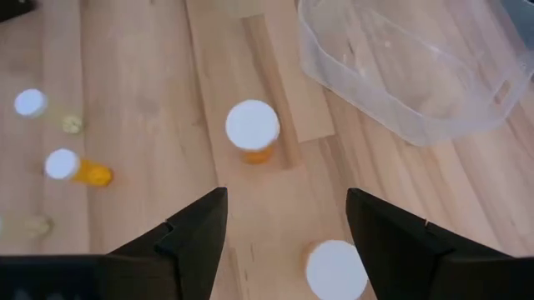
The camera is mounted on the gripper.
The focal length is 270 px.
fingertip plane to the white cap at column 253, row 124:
127 millimeters
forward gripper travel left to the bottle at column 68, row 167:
114 millimeters
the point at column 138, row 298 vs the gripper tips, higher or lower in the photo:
Lower
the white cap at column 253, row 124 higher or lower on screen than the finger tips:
Higher
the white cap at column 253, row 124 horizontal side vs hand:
Left
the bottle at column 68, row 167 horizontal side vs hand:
Left
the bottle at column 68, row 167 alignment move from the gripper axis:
180 millimeters to the left; 36 millimeters down
